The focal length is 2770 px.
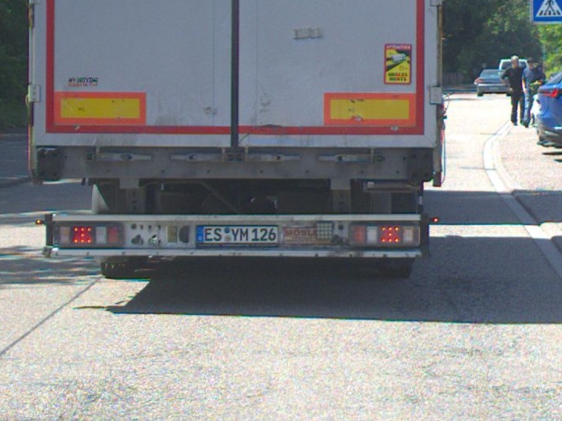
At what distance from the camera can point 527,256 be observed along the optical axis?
22.3 meters

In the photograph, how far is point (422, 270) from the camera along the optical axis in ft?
62.5

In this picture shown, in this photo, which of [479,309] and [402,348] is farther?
[479,309]

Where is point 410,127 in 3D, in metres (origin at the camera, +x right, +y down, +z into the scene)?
(0.78, -0.50, 16.61)

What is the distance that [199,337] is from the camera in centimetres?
1607

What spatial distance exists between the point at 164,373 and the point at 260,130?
2.90m

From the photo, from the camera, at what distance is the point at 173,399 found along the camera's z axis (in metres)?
12.9

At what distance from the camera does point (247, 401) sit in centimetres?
1293

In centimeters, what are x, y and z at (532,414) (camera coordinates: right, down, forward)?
(114, 93, 1263)

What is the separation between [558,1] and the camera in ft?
193

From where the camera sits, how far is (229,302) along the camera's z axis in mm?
18128

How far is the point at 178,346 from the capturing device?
1551cm

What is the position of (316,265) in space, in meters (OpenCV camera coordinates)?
(0.22, 0.33, 16.92)

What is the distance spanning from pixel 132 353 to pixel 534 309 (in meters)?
3.79

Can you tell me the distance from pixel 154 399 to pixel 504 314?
16.3 feet

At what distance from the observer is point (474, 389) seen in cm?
1366

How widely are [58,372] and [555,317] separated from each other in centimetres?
436

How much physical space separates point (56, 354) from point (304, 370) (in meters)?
1.50

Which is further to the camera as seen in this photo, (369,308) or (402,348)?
(369,308)

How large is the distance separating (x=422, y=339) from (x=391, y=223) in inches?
44.5
